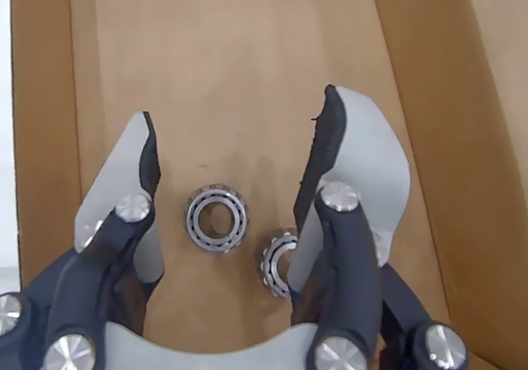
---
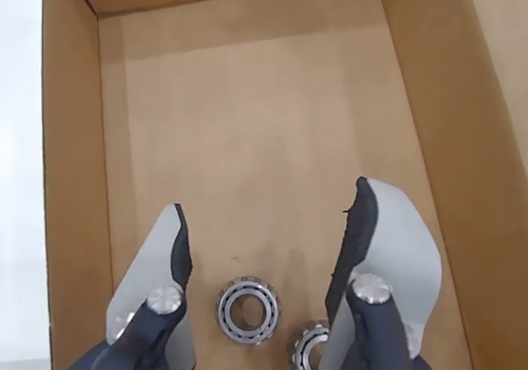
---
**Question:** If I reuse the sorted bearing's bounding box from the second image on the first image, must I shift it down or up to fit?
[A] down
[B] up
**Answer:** [B] up

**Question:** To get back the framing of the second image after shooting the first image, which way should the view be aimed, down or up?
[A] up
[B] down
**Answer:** [A] up

